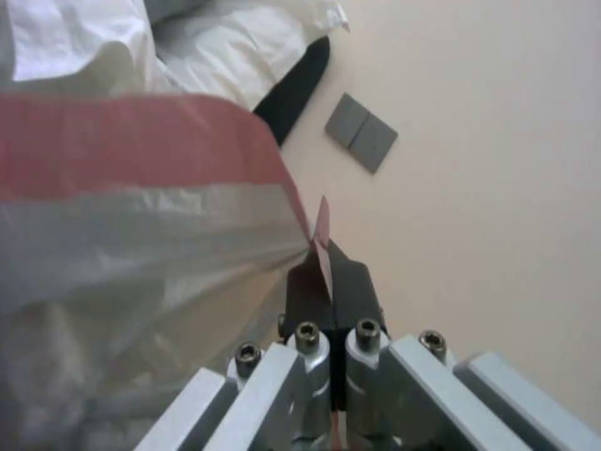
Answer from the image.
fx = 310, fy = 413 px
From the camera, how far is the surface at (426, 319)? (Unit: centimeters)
60.7 centimetres
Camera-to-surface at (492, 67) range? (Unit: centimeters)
63.9 centimetres
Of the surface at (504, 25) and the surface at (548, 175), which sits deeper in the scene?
the surface at (504, 25)
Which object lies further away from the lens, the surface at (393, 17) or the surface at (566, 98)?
the surface at (393, 17)
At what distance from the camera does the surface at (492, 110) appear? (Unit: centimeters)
62.4 centimetres
